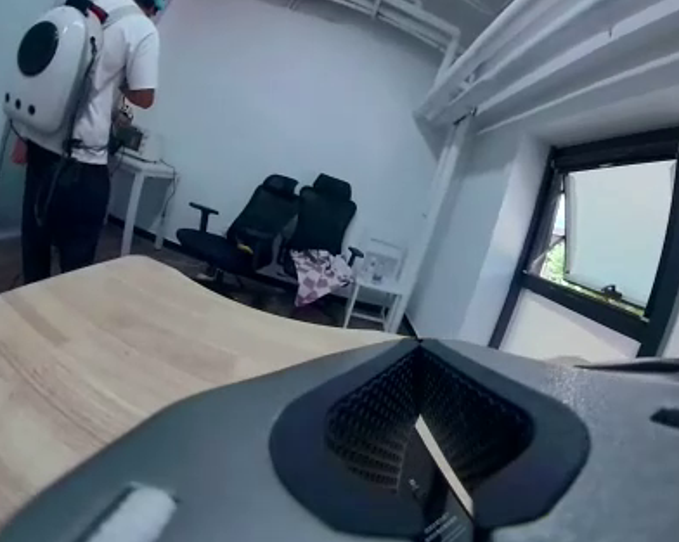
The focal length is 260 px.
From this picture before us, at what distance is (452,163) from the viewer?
1.80 meters

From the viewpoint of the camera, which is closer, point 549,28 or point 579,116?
point 549,28

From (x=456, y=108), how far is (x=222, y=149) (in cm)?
205.8

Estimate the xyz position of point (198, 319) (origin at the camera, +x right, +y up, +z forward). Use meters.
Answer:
(-0.260, -0.093, 0.496)

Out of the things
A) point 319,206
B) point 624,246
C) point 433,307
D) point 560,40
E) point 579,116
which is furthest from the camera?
point 319,206

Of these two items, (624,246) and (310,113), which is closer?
(624,246)

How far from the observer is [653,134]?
0.51 m

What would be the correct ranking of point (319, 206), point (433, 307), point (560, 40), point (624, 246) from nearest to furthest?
point (560, 40) → point (624, 246) → point (433, 307) → point (319, 206)

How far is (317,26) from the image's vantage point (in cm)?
196.0

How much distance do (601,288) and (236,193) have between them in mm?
2866

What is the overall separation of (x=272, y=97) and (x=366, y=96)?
0.87 metres

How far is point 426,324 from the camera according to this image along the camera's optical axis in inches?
80.32

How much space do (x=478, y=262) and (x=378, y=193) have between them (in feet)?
4.08

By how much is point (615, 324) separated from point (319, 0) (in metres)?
3.55

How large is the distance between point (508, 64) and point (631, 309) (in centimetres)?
150.4

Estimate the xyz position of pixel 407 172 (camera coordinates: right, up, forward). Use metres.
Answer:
(0.623, 0.938, 2.316)

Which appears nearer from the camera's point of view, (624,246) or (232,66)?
(624,246)

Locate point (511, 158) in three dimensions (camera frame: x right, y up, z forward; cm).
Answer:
(104.5, 68.4, 127.6)

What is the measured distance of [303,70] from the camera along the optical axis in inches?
81.55

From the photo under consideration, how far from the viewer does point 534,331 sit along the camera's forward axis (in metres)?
1.27

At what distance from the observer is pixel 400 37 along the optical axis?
195.6 centimetres

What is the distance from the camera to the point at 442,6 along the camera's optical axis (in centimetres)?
149.9

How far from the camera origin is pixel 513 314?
145.9 centimetres
